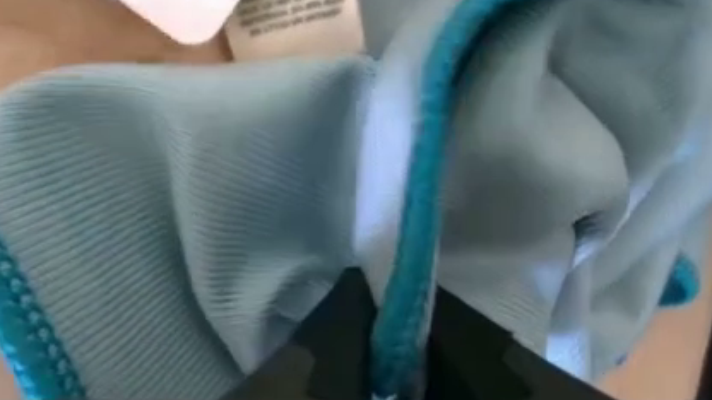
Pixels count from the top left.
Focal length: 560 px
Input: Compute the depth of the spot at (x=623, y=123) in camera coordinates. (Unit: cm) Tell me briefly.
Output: Relative to the camera, the spot at (x=623, y=123) sits at a depth of 11.0 centimeters.
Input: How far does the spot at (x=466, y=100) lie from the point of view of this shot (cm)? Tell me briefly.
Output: The depth of the spot at (x=466, y=100) is 9.4 centimeters.
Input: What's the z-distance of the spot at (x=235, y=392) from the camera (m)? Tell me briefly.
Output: The range from the camera to the spot at (x=235, y=392) is 0.061 meters.
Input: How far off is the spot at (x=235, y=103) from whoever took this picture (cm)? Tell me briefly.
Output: In camera coordinates, the spot at (x=235, y=103) has a depth of 8.9 centimeters.
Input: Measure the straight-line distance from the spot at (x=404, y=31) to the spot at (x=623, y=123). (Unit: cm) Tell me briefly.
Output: The real-world distance between the spot at (x=404, y=31) and the spot at (x=623, y=123) is approximately 4.8 centimeters.
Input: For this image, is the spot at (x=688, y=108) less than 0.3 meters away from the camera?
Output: Yes
